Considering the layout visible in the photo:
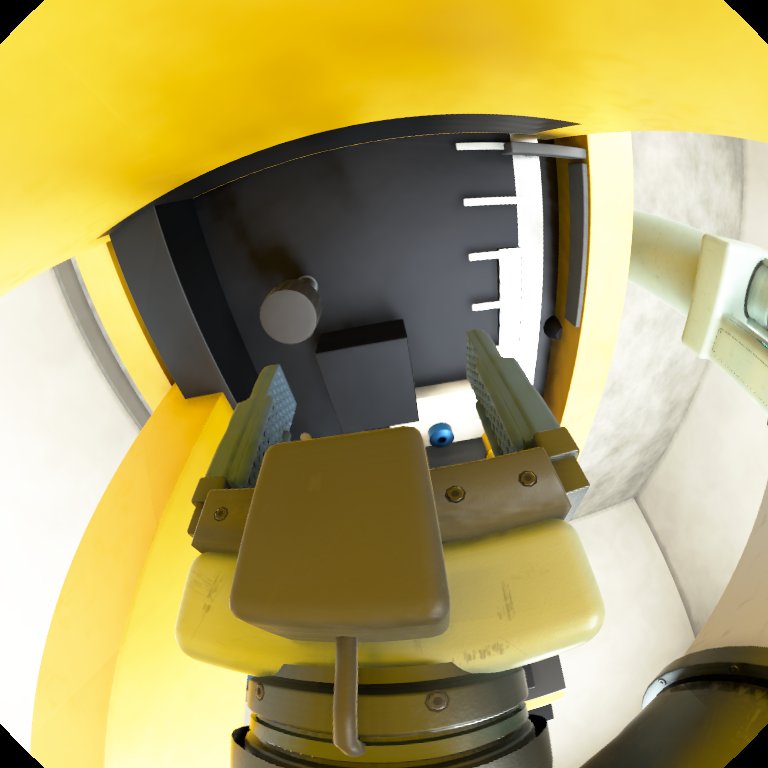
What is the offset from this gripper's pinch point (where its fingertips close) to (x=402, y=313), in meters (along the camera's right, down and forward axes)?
(0.026, -0.074, 0.191)

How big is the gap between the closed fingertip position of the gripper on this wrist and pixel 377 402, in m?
0.205

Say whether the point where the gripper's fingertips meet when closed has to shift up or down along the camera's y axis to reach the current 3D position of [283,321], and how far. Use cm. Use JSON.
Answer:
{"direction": "up", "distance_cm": 4.7}

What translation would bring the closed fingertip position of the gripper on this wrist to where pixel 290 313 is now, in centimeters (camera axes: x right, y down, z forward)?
(-7.5, -5.3, 9.3)

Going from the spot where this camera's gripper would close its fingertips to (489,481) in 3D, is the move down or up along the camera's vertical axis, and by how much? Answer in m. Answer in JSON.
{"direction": "down", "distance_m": 0.030}

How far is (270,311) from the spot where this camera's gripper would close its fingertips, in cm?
14.1

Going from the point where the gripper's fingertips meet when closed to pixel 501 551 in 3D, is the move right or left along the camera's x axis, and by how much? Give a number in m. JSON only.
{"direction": "right", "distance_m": 0.028}

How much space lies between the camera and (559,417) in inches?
16.70

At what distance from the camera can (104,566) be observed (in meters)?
0.140

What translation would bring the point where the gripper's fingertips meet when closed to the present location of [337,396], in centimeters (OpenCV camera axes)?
(-4.9, 2.2, 19.5)

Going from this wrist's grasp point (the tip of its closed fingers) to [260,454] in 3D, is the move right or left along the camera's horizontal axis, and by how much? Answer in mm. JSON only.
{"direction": "left", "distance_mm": 45}

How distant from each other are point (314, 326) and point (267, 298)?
0.048 metres

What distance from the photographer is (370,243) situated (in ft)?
0.985

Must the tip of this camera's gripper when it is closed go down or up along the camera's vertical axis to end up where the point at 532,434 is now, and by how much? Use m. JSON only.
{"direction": "down", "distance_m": 0.023}

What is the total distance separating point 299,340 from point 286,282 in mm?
54

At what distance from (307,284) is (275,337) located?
5.6 cm

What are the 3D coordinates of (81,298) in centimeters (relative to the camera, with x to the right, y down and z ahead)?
(-164.7, -46.5, 105.7)

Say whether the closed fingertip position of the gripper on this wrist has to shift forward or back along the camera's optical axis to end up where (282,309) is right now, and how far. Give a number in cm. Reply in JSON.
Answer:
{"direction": "forward", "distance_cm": 9.0}

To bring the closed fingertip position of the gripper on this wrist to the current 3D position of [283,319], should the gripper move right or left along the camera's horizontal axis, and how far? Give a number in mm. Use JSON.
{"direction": "left", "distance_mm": 82}

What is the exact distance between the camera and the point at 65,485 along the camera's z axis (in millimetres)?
862
